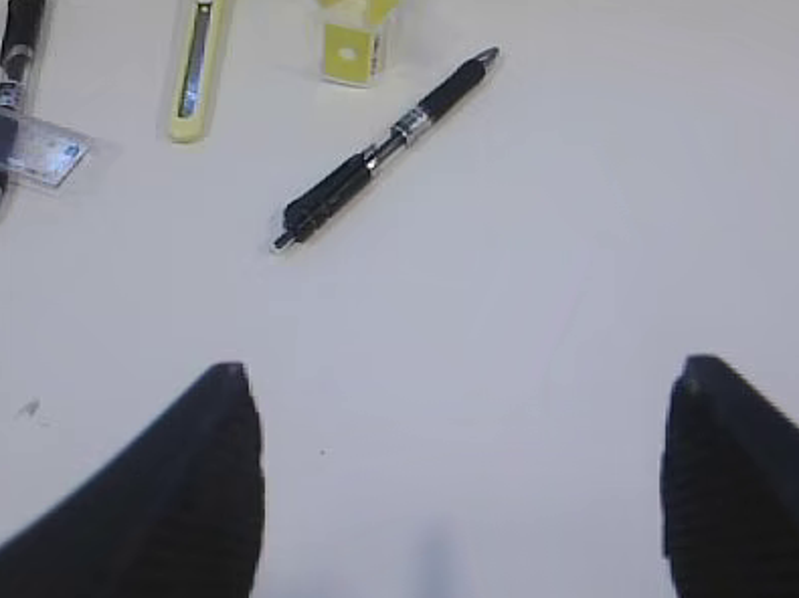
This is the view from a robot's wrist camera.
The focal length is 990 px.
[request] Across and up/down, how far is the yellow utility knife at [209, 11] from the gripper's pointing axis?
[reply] Go 11.2 centimetres to the left and 5.0 centimetres down.
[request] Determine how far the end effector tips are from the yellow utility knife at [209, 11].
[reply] The gap is 39.2 centimetres.
